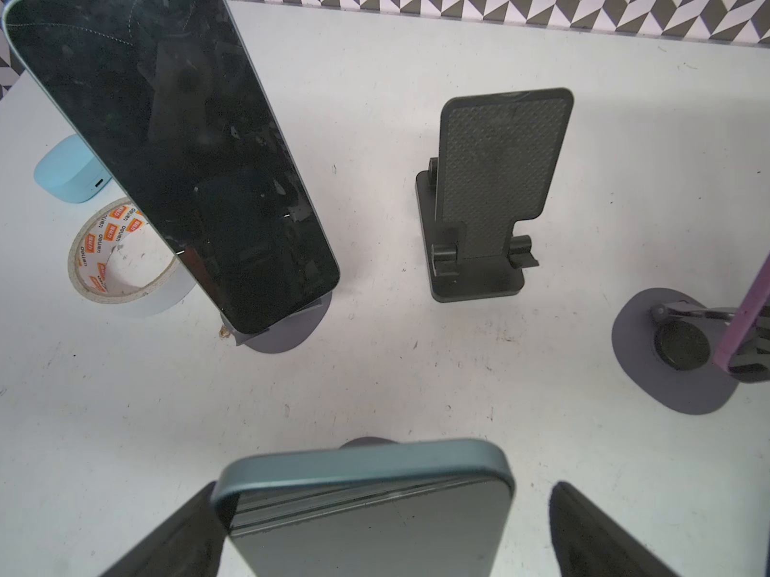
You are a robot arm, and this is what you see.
Suppose I mirror this picture across its vertical axis. Would the small blue case seen at (70, 173) then appear on the left or right?
Answer:
right
Scanning the camera image from right to left, does the phone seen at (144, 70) show up earlier than the gripper?
Answer:
no
